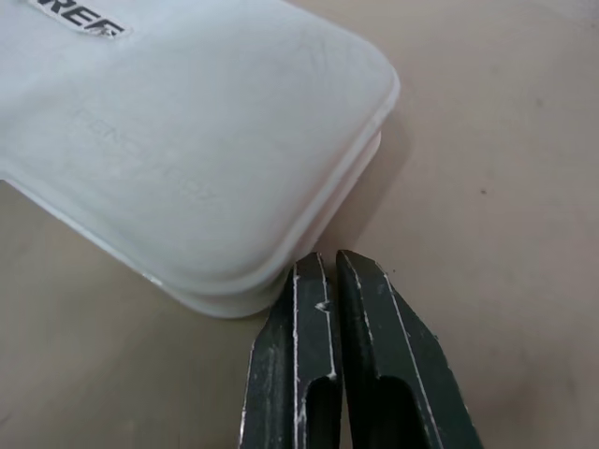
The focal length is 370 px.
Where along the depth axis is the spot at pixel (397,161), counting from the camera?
Roughly 119 millimetres.
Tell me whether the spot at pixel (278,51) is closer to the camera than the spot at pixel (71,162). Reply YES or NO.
NO.
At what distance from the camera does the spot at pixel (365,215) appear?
Roughly 109 millimetres.
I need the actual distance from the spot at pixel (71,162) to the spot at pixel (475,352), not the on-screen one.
Roughly 111 millimetres.
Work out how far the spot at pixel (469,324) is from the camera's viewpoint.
Roughly 96 millimetres.
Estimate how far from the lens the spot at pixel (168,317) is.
Roughly 88 millimetres.
